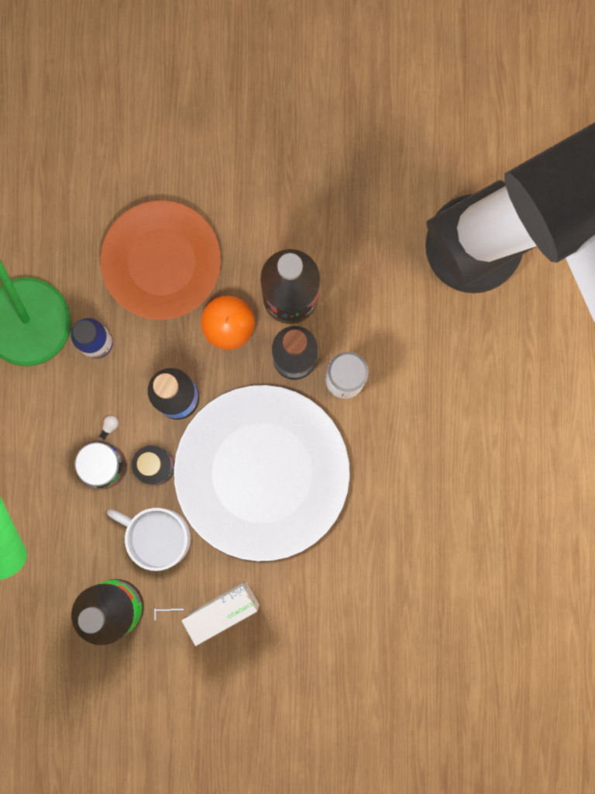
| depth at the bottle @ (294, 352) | 2.15 meters. |
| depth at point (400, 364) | 2.38 meters. |
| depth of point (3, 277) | 2.18 meters. |
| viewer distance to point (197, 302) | 2.36 meters. |
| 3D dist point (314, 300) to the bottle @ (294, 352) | 0.13 meters. |
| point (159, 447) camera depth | 2.37 meters. |
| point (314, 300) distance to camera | 2.25 meters. |
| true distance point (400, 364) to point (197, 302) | 0.29 meters. |
